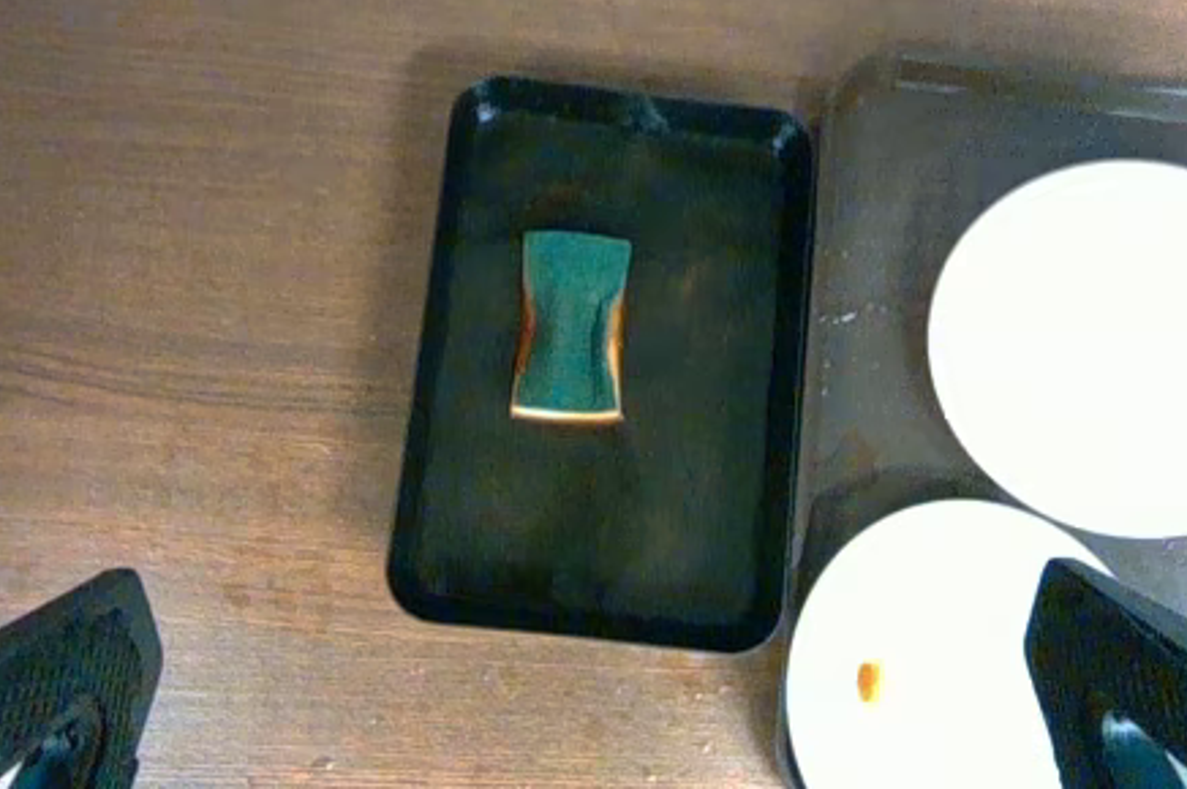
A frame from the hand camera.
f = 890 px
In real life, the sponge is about 9.7 centimetres long.
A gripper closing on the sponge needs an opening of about 4.9 centimetres.
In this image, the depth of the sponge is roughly 45.3 centimetres.
